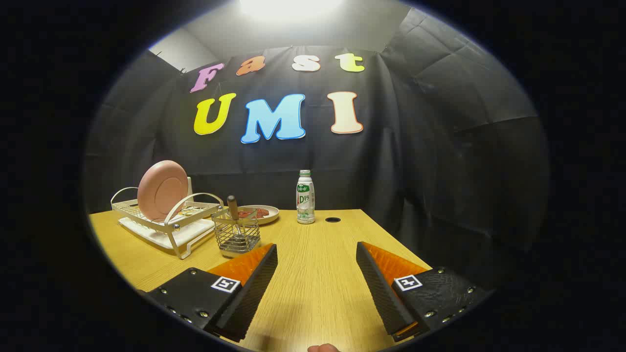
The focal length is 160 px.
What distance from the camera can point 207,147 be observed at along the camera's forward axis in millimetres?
738

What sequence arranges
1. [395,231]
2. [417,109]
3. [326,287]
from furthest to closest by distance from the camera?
1. [395,231]
2. [417,109]
3. [326,287]

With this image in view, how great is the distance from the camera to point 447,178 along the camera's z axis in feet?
1.63

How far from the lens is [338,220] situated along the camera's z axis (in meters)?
0.56

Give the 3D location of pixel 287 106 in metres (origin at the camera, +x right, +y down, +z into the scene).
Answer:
(-0.162, -0.463, 0.750)

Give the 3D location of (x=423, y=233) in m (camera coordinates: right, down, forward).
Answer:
(0.490, 0.273, 0.598)

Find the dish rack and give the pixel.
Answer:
[168,217]

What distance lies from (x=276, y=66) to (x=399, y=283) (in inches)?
47.41

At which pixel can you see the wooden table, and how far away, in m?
(318, 289), 0.183 m

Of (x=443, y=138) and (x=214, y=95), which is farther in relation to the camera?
(x=214, y=95)

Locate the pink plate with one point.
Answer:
(162, 189)

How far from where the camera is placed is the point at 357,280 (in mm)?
200

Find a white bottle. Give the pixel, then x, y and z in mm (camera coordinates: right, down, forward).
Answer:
(305, 198), at (-43, 59, 522)

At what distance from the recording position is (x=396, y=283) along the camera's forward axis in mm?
65

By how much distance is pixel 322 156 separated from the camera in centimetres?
75.8

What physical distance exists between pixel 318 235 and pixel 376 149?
0.59m

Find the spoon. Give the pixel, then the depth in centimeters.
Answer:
[234,211], 25.5 centimeters

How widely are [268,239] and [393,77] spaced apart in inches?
44.48

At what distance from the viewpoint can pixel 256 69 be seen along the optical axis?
0.74 m

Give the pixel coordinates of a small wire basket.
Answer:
(238, 237)

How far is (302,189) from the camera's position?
1.707 ft

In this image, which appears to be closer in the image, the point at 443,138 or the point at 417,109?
the point at 443,138

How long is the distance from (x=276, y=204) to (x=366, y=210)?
0.45 m
